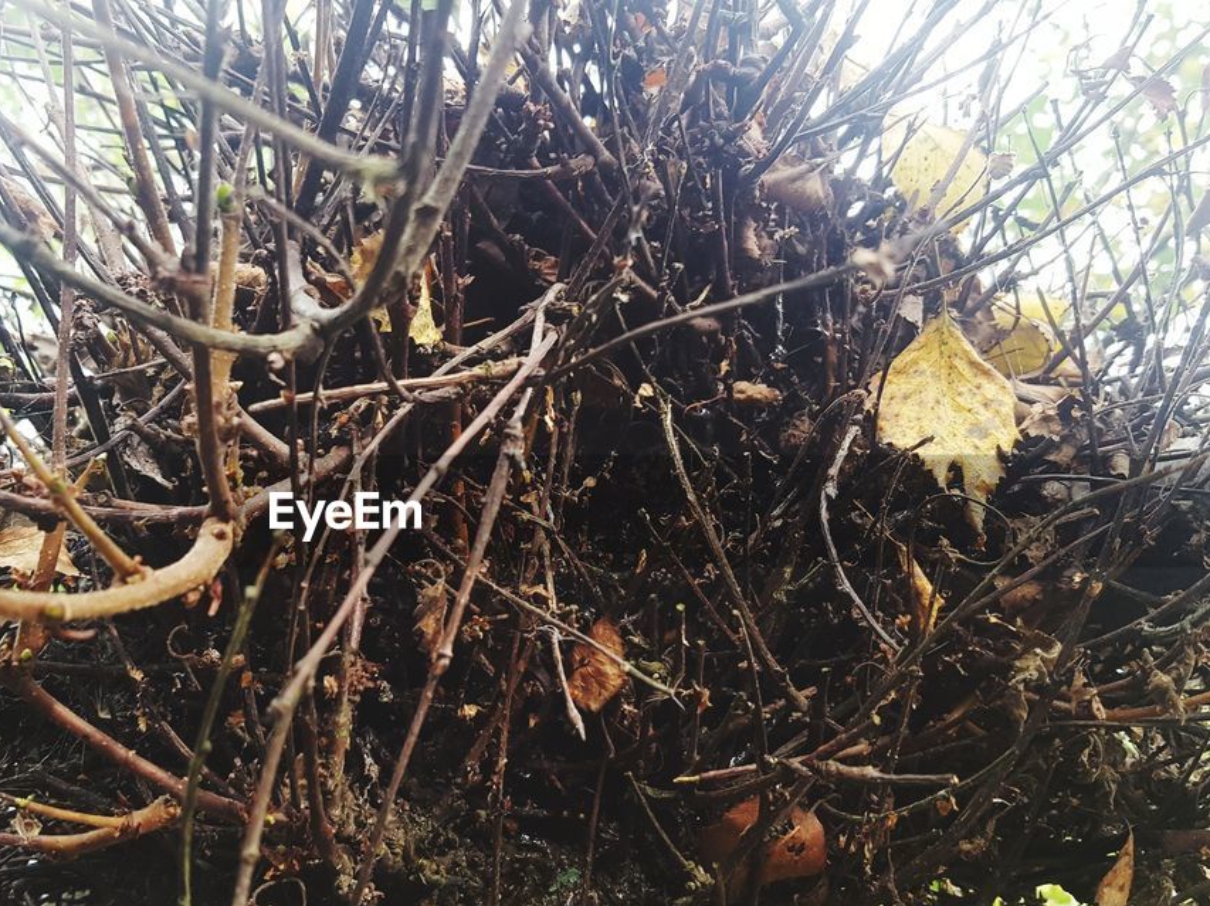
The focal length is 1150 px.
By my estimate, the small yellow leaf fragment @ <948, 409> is 28 cm from the camera.
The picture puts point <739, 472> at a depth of 30 cm.
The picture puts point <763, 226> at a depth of 31 cm.
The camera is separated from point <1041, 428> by 31 cm.
